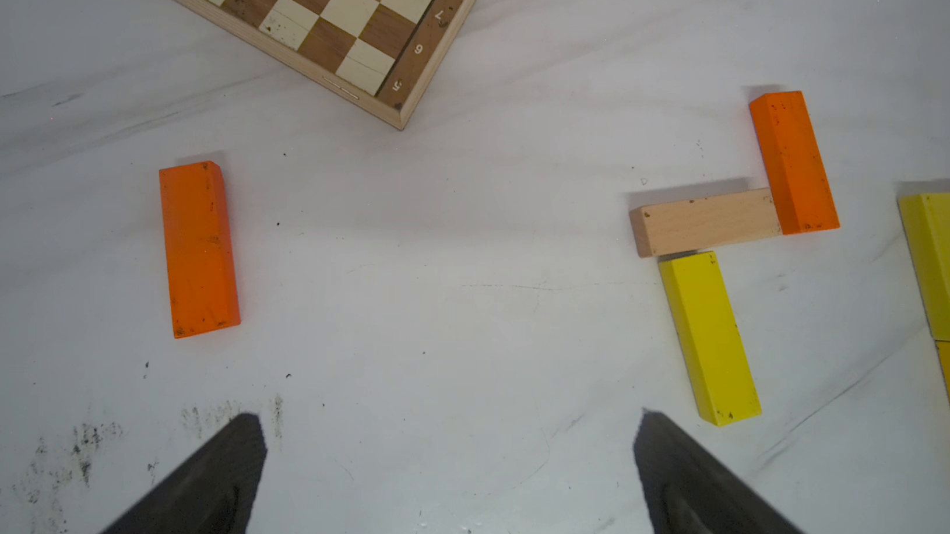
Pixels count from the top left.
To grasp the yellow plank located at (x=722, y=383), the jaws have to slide right.
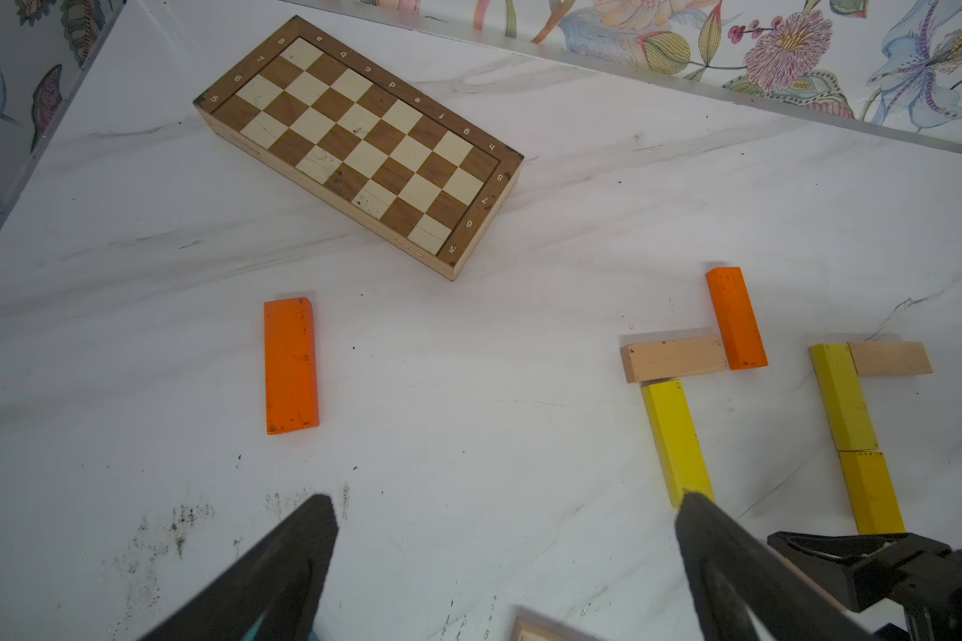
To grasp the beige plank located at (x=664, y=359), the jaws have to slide right.
